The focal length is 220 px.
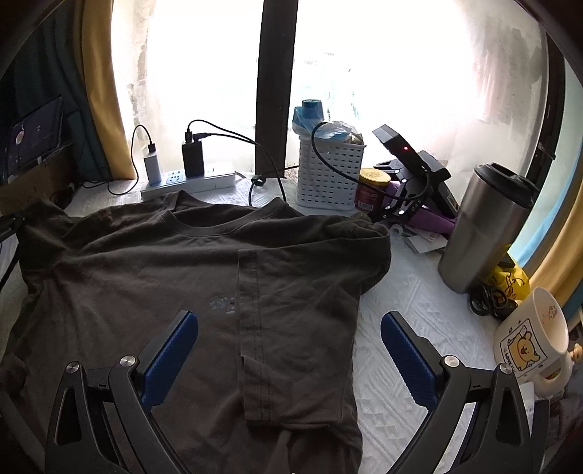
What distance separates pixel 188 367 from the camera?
15.6 cm

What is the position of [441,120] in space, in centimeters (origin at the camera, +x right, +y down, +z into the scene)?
(35.0, -29.3, 36.6)

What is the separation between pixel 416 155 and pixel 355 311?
0.730ft

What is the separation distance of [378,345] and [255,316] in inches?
4.68

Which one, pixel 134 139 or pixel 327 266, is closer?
pixel 327 266

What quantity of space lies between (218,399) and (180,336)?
0.096m

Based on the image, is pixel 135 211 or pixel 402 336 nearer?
pixel 402 336

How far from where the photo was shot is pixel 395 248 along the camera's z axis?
0.282 m

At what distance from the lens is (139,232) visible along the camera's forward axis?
0.267 m

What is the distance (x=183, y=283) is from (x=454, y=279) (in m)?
0.322

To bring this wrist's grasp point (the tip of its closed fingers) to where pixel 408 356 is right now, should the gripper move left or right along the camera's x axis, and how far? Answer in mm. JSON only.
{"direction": "right", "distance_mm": 48}

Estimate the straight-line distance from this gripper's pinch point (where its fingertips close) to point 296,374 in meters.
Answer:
0.066

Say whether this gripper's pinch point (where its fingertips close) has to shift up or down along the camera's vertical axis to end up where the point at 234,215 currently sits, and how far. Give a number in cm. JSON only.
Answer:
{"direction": "up", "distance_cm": 8.1}

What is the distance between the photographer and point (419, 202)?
0.874 ft

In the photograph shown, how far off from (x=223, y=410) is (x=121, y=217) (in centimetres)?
32.2

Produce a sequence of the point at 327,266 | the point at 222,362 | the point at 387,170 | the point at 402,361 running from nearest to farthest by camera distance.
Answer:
the point at 402,361 < the point at 222,362 < the point at 327,266 < the point at 387,170

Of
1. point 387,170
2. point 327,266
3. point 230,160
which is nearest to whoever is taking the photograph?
point 327,266

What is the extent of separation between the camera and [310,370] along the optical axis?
0.513ft

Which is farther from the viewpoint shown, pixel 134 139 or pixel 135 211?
pixel 134 139

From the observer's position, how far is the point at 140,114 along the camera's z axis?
37.5 cm

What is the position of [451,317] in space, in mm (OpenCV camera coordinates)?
(187, 80, 200)

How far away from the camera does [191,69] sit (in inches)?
12.94

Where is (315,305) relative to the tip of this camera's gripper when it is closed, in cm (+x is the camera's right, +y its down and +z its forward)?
(2.3, 1.8, 7.7)

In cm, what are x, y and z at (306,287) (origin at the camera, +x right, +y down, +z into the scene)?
(1.8, 4.0, 22.5)

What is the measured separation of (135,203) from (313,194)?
0.307 m

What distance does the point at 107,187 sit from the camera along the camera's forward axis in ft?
1.269

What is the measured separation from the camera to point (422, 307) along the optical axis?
0.697 feet
